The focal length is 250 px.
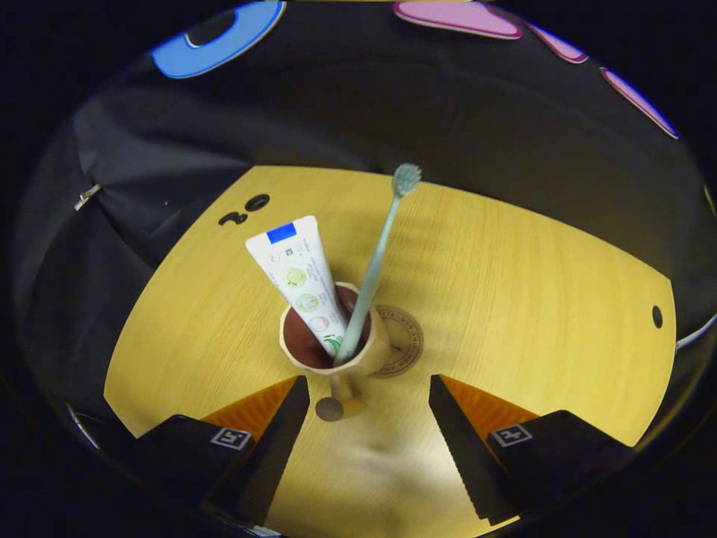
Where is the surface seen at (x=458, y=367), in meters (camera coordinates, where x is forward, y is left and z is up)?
(0.234, -0.112, -0.126)

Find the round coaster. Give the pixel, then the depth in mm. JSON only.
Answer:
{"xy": [406, 339], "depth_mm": 265}

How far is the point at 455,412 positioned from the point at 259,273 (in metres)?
0.34

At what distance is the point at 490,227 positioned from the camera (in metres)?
0.34

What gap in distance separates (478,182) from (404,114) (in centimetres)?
16.6

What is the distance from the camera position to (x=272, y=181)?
51.5cm

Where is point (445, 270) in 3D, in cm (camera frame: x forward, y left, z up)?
(31.0, -11.8, -0.2)

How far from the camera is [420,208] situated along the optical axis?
0.39m

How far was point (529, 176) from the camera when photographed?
25.2 centimetres

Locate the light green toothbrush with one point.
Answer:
(375, 258)

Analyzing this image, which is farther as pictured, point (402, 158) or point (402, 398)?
point (402, 158)

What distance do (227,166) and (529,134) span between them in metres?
0.60

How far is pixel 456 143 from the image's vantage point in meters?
0.26

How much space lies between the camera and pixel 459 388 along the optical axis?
0.11 meters

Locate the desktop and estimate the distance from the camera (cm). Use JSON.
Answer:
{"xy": [521, 299], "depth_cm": 26.6}

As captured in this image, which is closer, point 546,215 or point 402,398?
point 402,398

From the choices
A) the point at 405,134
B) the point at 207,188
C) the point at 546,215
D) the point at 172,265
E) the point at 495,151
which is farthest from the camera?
the point at 207,188

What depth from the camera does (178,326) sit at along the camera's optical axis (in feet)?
1.05

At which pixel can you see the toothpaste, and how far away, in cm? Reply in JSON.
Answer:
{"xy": [296, 272], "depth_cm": 15.6}

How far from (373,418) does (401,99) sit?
416 millimetres

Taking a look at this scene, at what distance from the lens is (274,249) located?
14.5 cm

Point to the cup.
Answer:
[373,349]
